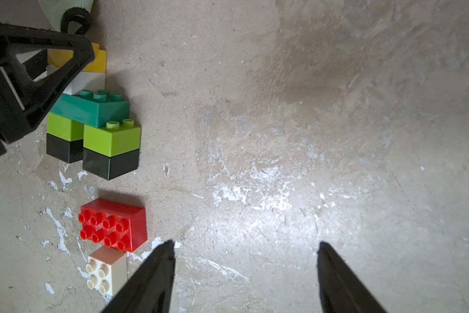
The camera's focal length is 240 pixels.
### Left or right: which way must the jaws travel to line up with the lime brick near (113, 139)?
I'd say left.

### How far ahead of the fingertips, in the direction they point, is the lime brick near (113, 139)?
Approximately 102 mm.

